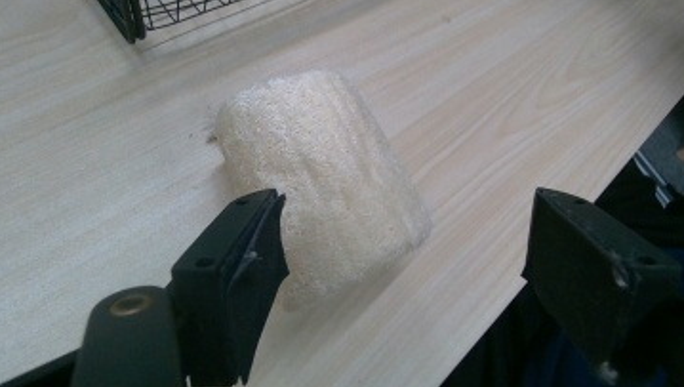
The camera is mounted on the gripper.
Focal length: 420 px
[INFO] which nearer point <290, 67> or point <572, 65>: Point <290, 67>
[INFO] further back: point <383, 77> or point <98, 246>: Point <383, 77>
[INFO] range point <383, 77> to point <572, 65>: 156 mm
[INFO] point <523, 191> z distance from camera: 241 mm
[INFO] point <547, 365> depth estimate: 273 mm
